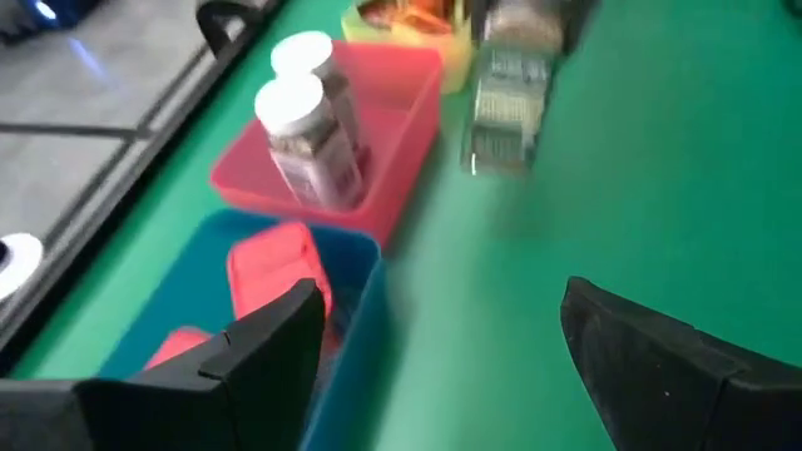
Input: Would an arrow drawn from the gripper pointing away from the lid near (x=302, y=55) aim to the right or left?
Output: Right.
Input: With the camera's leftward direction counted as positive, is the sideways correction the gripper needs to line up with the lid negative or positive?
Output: Positive.
